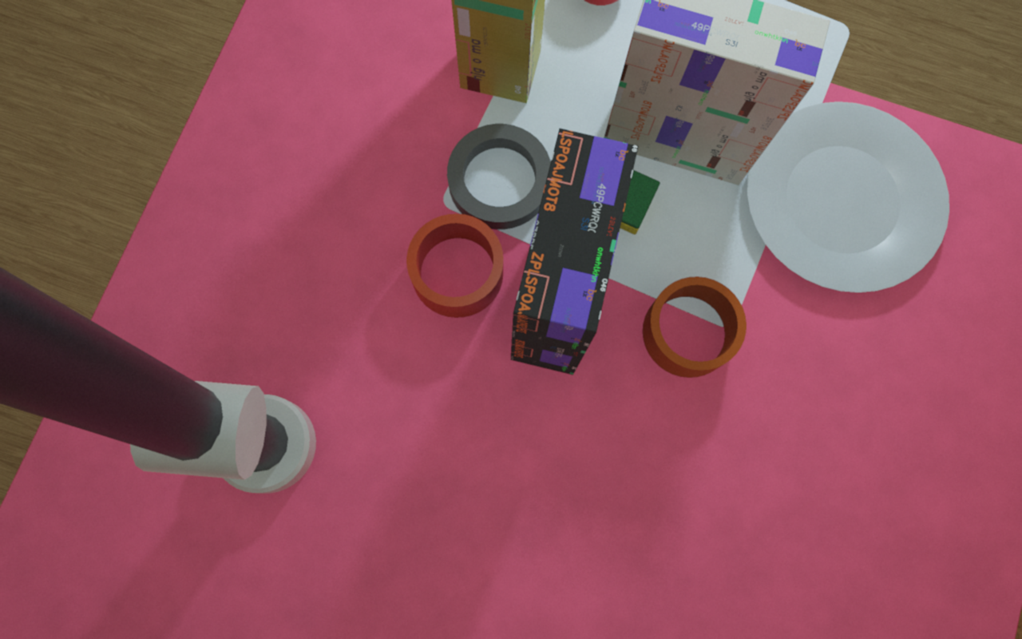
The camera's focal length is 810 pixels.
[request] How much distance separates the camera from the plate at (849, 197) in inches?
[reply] about 34.1 inches
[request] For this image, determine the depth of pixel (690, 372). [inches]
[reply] about 31.3 inches
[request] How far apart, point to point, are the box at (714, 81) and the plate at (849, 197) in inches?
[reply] about 10.2 inches
